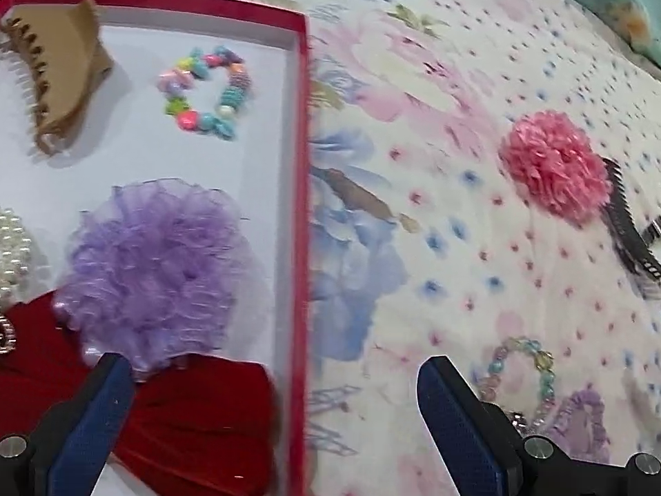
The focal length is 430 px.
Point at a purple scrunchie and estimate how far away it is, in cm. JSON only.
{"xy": [159, 261], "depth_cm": 15.6}
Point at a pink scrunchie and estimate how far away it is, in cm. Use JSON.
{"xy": [546, 152], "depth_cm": 26.2}
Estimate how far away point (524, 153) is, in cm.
27.2
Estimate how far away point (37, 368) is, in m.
0.14
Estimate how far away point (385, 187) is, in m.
0.24
